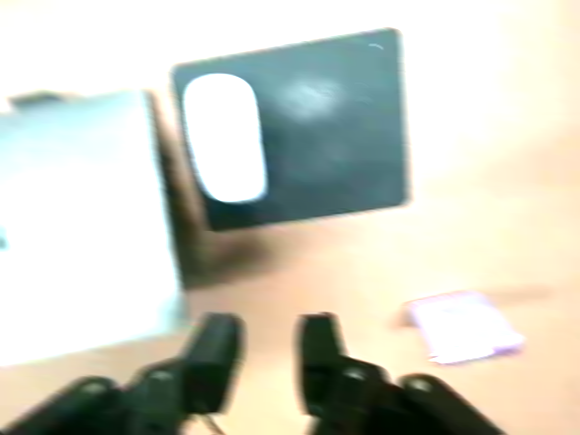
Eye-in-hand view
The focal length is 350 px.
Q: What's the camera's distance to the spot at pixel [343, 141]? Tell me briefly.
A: Approximately 33.3 centimeters.
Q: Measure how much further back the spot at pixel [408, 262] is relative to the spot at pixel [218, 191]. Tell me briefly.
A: That's about 5.1 centimeters.
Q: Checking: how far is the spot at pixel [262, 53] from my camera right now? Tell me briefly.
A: 30.7 centimeters.
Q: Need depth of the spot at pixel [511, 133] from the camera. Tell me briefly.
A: 33.3 centimeters from the camera.
